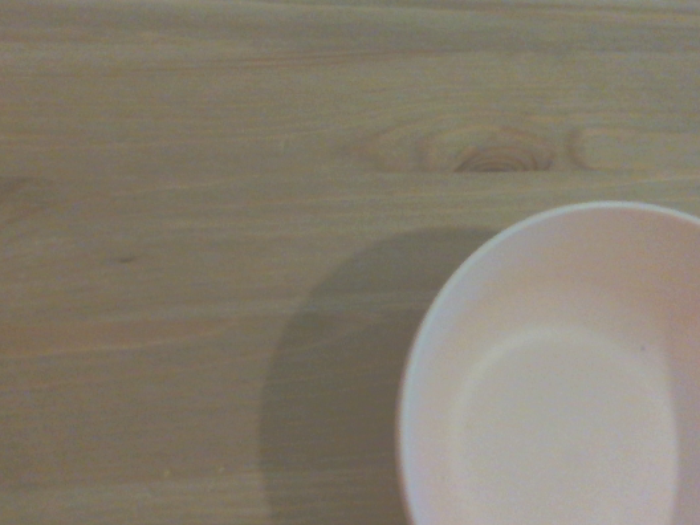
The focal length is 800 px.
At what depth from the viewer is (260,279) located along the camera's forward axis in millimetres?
252

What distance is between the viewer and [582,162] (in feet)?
0.930

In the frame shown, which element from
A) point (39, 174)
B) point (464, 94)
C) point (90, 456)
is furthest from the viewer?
point (464, 94)

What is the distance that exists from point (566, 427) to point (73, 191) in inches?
6.70

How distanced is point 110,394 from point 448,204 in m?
0.124

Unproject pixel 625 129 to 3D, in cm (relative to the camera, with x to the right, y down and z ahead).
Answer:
(9.8, -4.8, 29.0)

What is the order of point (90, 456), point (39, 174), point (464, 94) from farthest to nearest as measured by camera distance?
point (464, 94)
point (39, 174)
point (90, 456)

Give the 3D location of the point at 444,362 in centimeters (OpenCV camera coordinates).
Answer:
(2.8, 3.0, 23.8)

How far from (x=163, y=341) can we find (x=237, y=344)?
0.022 meters

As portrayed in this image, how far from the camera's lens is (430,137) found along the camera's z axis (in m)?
0.277

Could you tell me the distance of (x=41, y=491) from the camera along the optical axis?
22.5cm

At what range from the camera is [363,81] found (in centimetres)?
27.9

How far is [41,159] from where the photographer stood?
252mm

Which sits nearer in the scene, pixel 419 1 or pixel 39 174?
pixel 39 174

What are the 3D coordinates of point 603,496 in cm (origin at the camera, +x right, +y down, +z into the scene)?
(7.7, 7.1, 24.7)

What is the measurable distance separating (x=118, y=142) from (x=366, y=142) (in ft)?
0.266

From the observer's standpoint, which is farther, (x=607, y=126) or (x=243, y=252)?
(x=607, y=126)

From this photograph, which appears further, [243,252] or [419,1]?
[419,1]

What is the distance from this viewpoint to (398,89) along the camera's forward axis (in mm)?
280

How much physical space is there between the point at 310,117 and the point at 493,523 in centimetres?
14.2

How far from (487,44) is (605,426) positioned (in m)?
0.139

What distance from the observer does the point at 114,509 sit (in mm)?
227

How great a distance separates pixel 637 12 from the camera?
1.002ft
